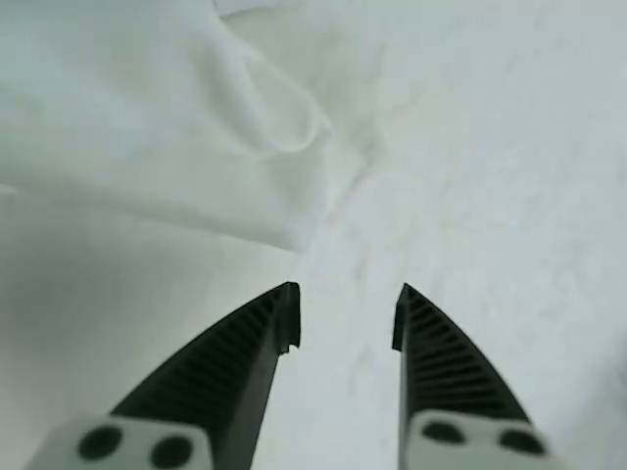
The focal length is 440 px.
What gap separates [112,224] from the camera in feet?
0.566

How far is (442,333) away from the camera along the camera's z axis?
0.348 feet

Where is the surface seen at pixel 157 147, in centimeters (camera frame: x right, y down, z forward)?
(-6.2, -3.3, 16.6)

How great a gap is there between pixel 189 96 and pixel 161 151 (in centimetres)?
2.3

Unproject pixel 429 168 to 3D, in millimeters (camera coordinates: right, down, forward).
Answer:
(41, -25, 169)

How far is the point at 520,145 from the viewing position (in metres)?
0.168

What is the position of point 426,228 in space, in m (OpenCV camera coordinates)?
(0.041, -0.003, 0.175)

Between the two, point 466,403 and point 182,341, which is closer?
point 466,403

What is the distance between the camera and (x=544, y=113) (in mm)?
165

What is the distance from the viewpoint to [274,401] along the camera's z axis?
7.52 inches

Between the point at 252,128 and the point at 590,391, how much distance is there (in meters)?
0.180

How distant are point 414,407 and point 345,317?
0.328 feet

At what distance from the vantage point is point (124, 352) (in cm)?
18.5

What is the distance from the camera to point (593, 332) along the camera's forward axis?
7.31 inches

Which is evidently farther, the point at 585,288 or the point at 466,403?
the point at 585,288

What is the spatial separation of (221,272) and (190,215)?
0.026m

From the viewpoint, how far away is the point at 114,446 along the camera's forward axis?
0.072 m

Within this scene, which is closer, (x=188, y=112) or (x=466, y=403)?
(x=466, y=403)

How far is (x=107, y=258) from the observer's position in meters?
0.176

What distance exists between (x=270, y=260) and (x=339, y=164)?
0.047 metres

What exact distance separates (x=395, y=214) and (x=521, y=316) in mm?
69
